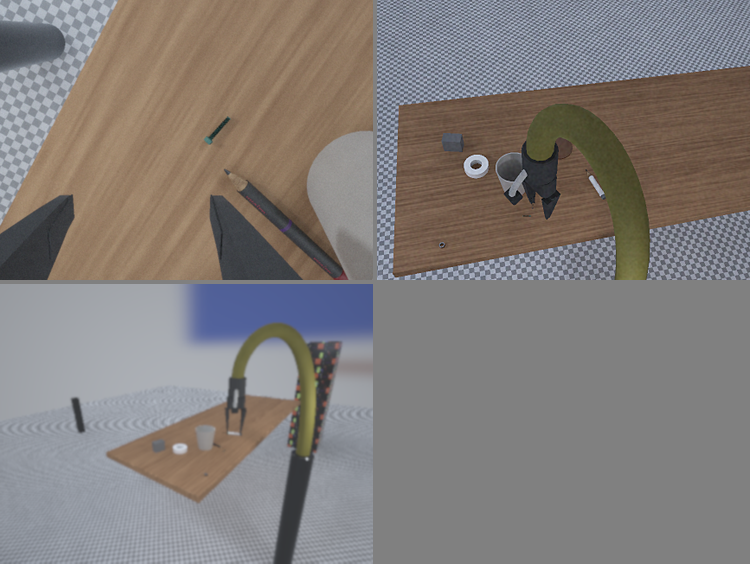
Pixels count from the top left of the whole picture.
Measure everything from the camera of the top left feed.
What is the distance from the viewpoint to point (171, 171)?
22.1 cm

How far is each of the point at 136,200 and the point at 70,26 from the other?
0.77 meters

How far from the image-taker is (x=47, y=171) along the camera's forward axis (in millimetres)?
217

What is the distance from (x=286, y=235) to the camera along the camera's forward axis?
22.9 cm

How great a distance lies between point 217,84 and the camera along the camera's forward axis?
207mm

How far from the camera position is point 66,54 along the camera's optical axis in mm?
893

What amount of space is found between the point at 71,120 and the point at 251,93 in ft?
0.35

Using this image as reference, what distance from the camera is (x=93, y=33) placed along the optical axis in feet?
2.90

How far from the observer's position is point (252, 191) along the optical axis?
218 millimetres

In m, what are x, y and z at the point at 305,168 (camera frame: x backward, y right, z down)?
(-0.225, 0.073, 0.017)

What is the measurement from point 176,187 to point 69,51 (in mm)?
770

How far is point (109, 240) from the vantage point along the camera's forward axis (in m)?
0.23

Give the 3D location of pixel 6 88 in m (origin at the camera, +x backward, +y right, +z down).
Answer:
(-0.909, -0.467, -0.132)

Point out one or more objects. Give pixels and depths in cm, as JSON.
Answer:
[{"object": "bolt", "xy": [216, 131], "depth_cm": 21.2}, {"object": "cup", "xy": [371, 218], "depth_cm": 14.5}, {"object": "pen", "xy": [289, 228], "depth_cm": 22.6}]
